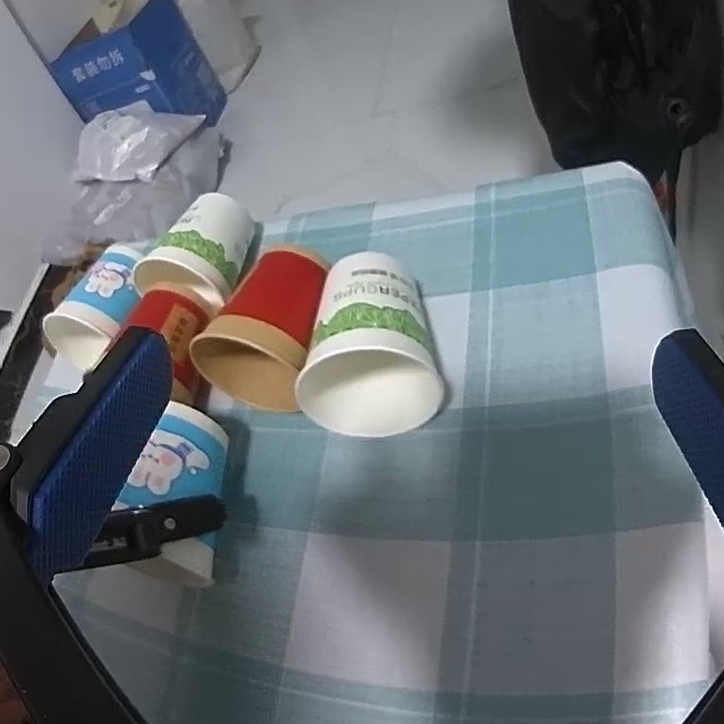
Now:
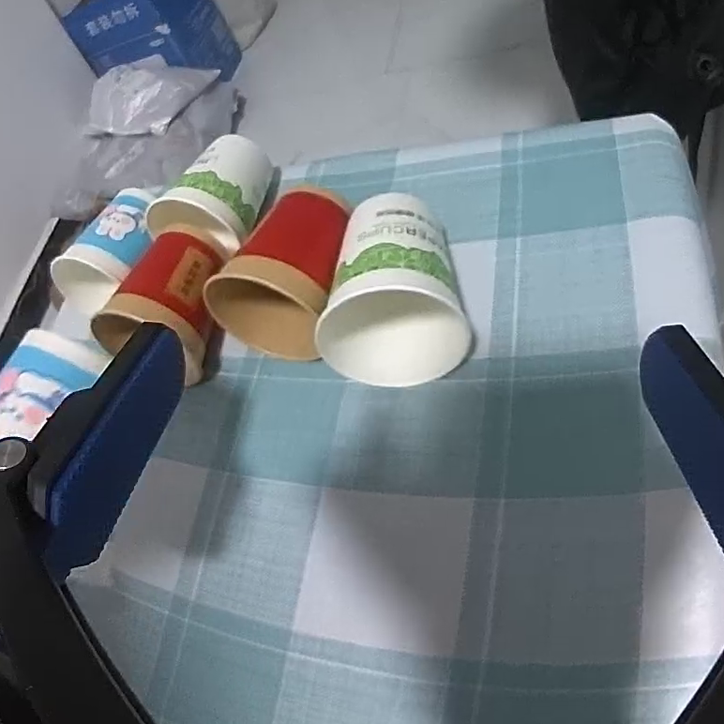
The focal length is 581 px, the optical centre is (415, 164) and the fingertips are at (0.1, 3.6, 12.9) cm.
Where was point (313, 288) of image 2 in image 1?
[293, 346]
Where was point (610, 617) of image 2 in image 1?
[587, 650]
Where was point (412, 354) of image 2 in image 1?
[388, 408]
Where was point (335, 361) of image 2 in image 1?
[315, 414]
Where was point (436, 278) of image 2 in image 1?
[408, 336]
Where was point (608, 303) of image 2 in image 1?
[578, 352]
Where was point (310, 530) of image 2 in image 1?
[298, 573]
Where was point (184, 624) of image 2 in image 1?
[182, 663]
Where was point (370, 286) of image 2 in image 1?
[345, 346]
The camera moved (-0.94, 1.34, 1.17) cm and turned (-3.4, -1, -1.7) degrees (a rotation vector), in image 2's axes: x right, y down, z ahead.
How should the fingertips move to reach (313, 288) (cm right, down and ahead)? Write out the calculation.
Match in image 1: (293, 346)
Lens distortion: too large to triangulate
Depth by eye ≈ 27.6 cm
Right of the camera ≈ -5.0 cm
Down from the camera ≈ 6.0 cm
Offset = (right, down, depth) − fingertips = (-5.0, 6.0, 27.6) − (0.1, 3.6, 12.9) = (-5.1, 2.4, 14.7) cm
Between the fingers? no
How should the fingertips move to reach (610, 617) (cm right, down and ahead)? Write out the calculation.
Match in image 1: (587, 650)
Lens distortion: too large to triangulate
Depth by eye ≈ 16.6 cm
Right of the camera ≈ 7.6 cm
Down from the camera ≈ 17.7 cm
Offset = (right, down, depth) − fingertips = (7.6, 17.7, 16.6) − (0.1, 3.6, 12.9) = (7.5, 14.1, 3.7) cm
Between the fingers? no
